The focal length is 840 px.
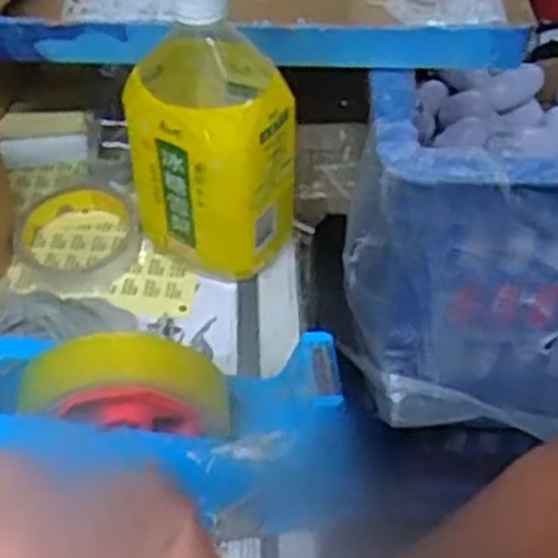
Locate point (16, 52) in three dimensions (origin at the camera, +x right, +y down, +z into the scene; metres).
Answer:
(-0.177, -0.152, 0.544)

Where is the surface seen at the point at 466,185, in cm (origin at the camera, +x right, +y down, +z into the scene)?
(10.9, -5.5, 50.4)

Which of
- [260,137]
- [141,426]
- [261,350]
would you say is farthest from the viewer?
[261,350]

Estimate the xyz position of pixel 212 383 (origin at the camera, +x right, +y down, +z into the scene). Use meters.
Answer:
(-0.031, 0.049, 0.392)

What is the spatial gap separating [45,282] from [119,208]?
86mm

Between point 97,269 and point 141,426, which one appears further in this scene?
point 97,269

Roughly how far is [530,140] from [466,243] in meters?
0.355

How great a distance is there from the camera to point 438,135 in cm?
85.3

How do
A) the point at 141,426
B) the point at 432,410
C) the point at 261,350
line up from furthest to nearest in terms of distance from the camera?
the point at 432,410 > the point at 261,350 > the point at 141,426

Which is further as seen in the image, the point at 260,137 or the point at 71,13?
the point at 71,13

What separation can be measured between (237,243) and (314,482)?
178 millimetres

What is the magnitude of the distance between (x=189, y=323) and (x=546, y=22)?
0.742 metres

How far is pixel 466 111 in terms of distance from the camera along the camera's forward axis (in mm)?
870

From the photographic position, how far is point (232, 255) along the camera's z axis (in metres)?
0.551

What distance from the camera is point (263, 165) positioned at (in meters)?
0.503

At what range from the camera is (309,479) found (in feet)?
1.383

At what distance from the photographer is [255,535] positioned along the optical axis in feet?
1.483

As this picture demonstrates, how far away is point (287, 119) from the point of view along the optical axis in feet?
1.658

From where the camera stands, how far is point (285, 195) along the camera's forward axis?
1.808 ft

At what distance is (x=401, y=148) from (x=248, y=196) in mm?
97

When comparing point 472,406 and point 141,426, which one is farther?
point 472,406

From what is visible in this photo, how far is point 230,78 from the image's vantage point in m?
0.529

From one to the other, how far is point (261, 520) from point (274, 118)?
22.4 cm
